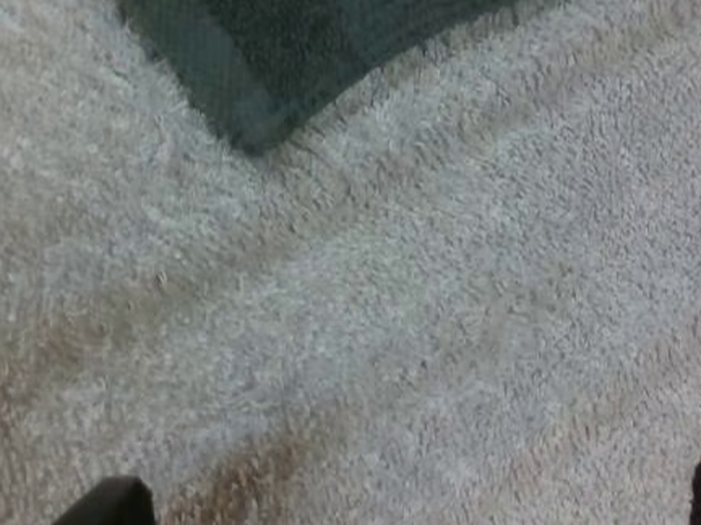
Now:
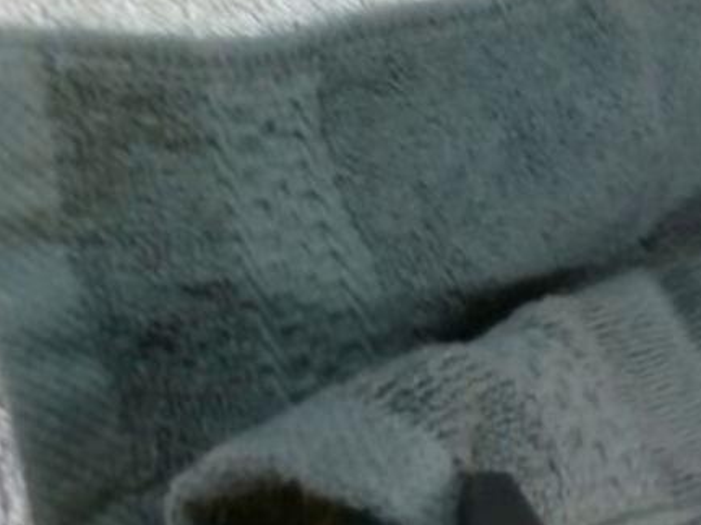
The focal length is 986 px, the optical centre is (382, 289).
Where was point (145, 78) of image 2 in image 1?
out of view
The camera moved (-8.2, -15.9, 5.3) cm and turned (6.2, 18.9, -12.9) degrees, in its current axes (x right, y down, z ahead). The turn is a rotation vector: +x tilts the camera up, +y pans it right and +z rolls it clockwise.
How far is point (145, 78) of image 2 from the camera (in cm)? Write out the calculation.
Same point in image 1: out of view, so can't triangulate
Depth ≈ 11.4 cm
